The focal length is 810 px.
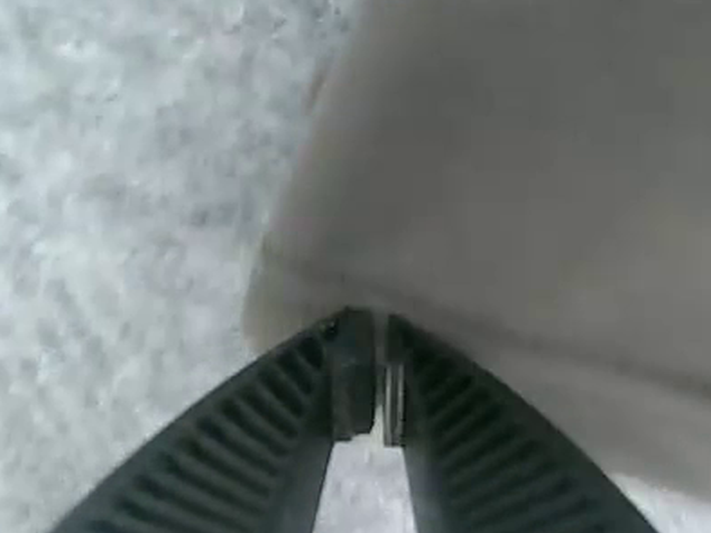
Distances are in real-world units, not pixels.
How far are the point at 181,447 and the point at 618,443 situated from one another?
85 millimetres

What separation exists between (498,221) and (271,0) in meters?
0.051

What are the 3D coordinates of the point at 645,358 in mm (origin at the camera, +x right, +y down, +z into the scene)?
(51, 16, 140)

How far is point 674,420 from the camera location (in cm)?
14.5

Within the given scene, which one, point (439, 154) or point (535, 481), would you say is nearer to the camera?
point (535, 481)

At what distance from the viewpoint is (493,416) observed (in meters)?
0.107

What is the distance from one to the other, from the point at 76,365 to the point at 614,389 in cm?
10.7

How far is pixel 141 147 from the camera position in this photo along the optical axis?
0.144m

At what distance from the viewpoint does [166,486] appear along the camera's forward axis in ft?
0.313

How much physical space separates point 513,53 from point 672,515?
115 millimetres

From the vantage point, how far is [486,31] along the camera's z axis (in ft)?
0.382

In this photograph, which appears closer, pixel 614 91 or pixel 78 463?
pixel 614 91

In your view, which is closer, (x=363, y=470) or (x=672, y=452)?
(x=672, y=452)

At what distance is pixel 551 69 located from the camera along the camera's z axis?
11.8 centimetres

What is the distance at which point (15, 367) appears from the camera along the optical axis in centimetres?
17.8

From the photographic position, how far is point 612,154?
0.123 m

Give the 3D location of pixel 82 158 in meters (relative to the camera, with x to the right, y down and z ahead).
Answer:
(-0.048, -0.019, 0.147)

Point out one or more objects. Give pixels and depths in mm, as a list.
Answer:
- grey shirt (648, 76): 115 mm
